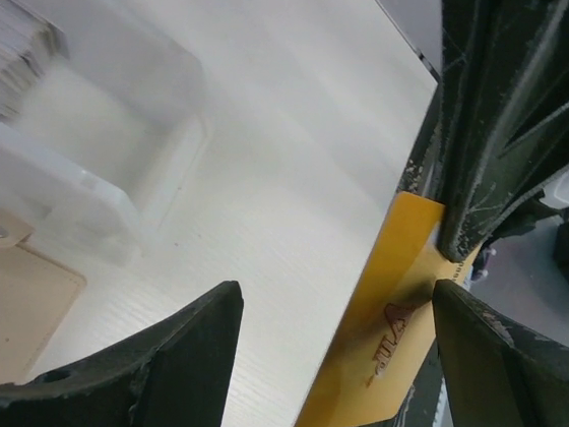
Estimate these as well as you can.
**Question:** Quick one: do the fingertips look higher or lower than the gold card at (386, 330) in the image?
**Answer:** higher

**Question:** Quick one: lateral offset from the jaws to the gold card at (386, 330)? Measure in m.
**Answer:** 0.017 to the right

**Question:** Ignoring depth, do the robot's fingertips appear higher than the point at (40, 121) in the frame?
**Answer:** no

